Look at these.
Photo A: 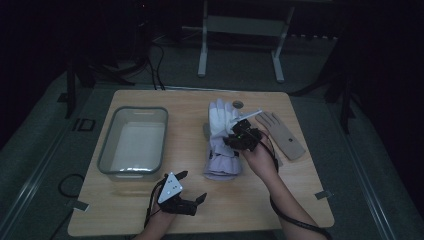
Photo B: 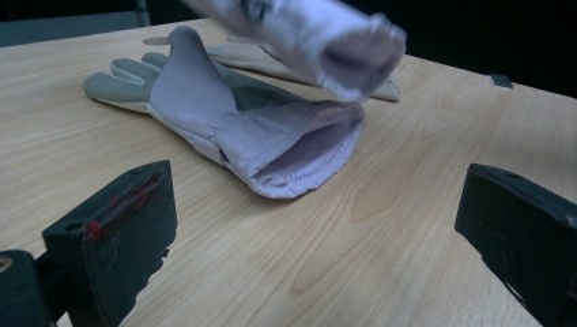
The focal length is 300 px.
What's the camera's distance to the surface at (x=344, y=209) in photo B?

About 7.1 inches.

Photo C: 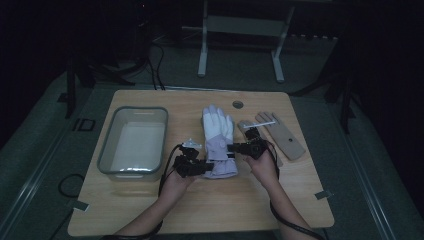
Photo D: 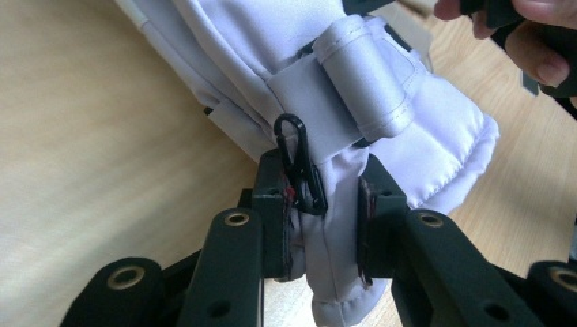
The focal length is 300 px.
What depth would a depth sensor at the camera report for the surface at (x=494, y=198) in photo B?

Approximately 3.0 inches.

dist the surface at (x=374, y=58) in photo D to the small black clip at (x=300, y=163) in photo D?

Approximately 1.4 inches.

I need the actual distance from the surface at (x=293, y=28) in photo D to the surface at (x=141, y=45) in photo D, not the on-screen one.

That's roughly 5.0 inches.

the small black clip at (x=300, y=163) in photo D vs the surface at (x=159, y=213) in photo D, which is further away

It's the surface at (x=159, y=213) in photo D.

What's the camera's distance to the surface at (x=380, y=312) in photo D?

I'd estimate 6.1 inches.

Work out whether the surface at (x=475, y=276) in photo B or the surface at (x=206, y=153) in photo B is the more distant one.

Farther: the surface at (x=206, y=153) in photo B

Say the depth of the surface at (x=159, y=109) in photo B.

The depth is 8.8 inches.

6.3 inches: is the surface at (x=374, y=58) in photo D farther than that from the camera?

no

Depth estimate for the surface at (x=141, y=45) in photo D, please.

The surface at (x=141, y=45) in photo D sits about 6.9 inches away.

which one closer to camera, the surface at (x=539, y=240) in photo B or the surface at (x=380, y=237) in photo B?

The surface at (x=539, y=240) in photo B, by the look of it.

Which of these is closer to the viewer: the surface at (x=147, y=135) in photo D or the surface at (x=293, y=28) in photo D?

That would be the surface at (x=293, y=28) in photo D.

